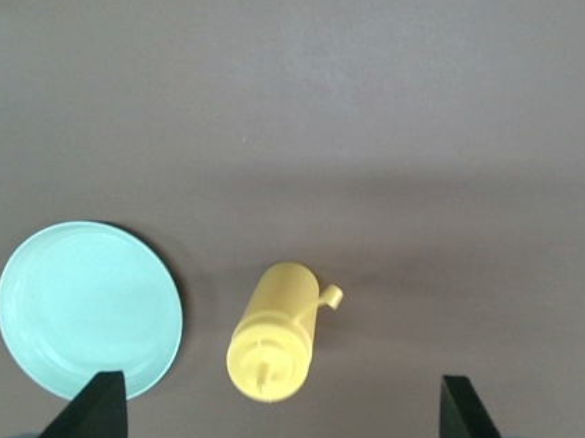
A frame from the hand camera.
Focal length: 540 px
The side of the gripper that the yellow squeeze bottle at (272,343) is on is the left.
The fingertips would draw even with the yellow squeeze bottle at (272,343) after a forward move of twenty-three centimetres.
